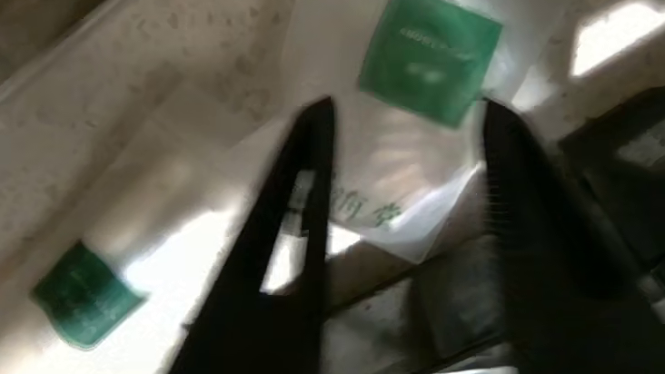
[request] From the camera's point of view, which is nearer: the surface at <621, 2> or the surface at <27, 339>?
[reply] surface at <621, 2>
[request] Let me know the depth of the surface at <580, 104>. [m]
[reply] 0.15
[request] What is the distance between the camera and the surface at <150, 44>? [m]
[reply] 0.15
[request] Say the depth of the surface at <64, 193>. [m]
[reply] 0.18
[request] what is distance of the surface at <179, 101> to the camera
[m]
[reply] 0.16
